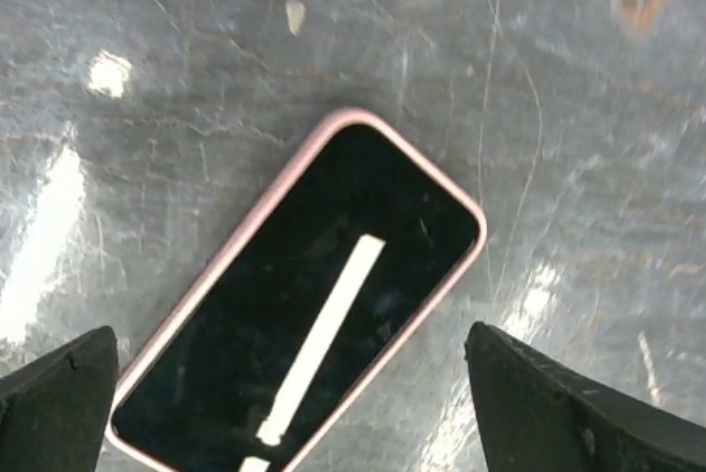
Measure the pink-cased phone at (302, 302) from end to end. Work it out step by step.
Actual size ≈ 15.1 cm
Edges: (159, 470), (426, 158)
Size in the image = sqrt((426 - 159)^2 + (470 - 158)^2) = 411 px
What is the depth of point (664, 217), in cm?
24.9
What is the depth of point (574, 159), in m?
0.23
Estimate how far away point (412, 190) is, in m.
0.21
